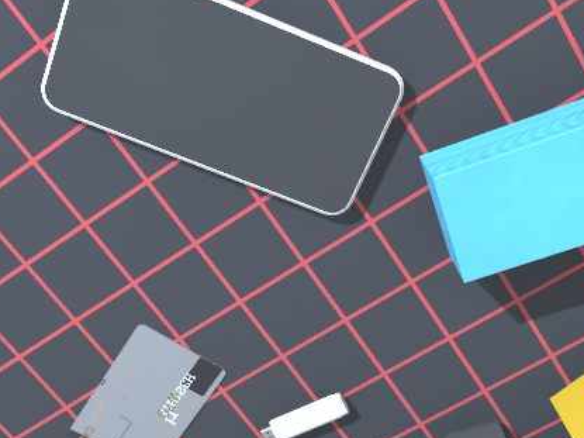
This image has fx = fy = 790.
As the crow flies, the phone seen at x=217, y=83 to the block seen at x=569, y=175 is 158 mm.
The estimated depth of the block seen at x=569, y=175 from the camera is 346 mm.
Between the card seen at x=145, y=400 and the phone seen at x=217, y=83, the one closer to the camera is the phone.
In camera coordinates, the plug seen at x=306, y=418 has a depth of 419 mm.
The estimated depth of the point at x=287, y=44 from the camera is 349 mm.
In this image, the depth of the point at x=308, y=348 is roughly 413 mm.
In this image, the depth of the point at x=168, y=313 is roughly 403 mm.
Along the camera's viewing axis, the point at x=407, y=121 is 371 mm out.
